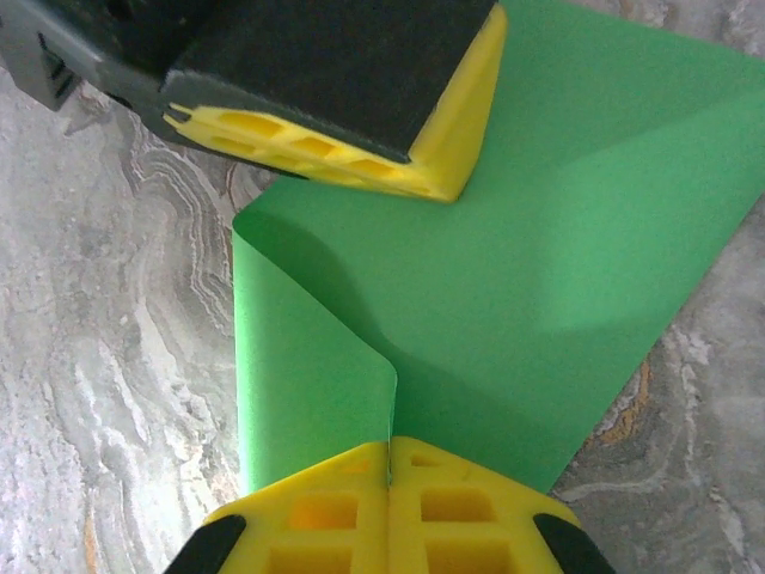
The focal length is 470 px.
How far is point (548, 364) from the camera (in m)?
0.10
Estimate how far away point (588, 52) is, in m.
0.12
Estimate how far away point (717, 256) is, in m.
0.10
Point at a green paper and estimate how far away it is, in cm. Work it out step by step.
Pixel: (514, 301)
Edge pixels: (235, 243), (723, 245)
Size in the image = √((723 − 235)² + (245 − 243)²) = 488 px
Real size ≈ 11.4 cm
Distance = focal length × real size ÷ size in the image = 470 × 11.4 ÷ 488 = 11.0 cm
